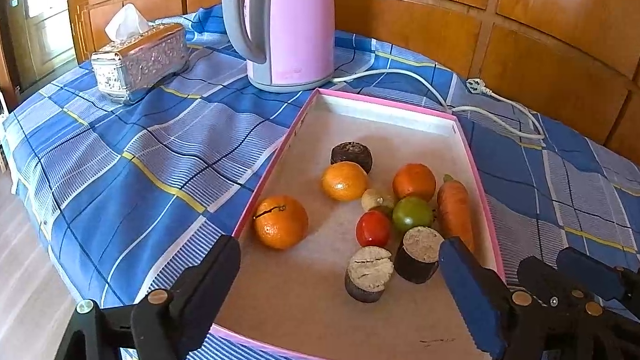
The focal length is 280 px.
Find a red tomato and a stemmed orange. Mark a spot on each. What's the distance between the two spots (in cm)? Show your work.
Red tomato: pixel (372, 228), depth ≈ 20.3 cm
Stemmed orange: pixel (280, 222), depth ≈ 18.6 cm
Offset across the image ≈ 6.5 cm
Depth offset = 20.3 - 18.6 = 1.7 cm
Straight-line distance = √(offset across the image² + depth offset²) = √(6.5² + 1.7²) = 6.7 cm
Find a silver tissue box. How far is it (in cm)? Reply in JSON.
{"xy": [141, 62], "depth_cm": 37.1}
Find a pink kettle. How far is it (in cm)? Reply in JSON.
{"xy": [284, 9], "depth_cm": 33.5}
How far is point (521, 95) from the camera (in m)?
0.486
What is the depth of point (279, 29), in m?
0.349
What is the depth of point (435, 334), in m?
0.157
